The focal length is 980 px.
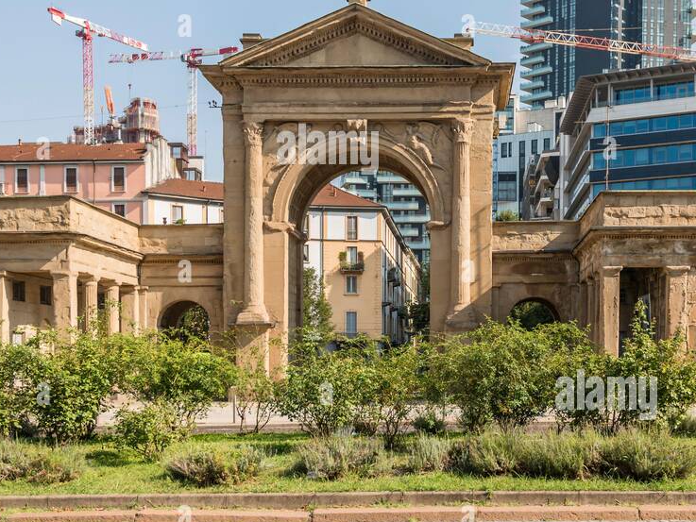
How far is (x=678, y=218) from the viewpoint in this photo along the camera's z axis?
39288 millimetres

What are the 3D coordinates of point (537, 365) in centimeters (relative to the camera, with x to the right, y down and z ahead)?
(404, 222, 2117)

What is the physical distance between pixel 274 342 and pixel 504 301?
13.3 meters

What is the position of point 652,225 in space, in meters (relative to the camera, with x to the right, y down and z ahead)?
(12.06, -1.44, 39.16)

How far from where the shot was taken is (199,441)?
2261 centimetres

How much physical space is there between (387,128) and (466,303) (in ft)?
25.8

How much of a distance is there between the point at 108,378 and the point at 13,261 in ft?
60.6

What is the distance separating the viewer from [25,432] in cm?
2152

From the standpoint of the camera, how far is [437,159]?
40516 mm

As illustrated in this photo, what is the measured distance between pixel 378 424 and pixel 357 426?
1.95 feet

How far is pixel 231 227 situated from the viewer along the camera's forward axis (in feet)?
138

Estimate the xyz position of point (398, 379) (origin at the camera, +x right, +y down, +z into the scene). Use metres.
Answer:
(1.11, 2.58, 21.66)

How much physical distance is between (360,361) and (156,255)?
25.7 meters

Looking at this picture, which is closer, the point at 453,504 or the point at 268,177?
the point at 453,504

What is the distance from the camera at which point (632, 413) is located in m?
20.7

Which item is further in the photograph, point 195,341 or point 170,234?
point 170,234

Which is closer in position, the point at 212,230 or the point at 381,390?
the point at 381,390

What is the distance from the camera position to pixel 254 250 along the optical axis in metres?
40.9

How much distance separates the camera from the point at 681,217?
39320 millimetres

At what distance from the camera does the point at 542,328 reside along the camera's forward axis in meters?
23.8

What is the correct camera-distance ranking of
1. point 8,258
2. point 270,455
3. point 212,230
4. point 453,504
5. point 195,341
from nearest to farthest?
point 453,504 → point 270,455 → point 195,341 → point 8,258 → point 212,230

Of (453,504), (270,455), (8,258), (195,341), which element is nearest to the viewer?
(453,504)

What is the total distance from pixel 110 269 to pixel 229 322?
5904 millimetres
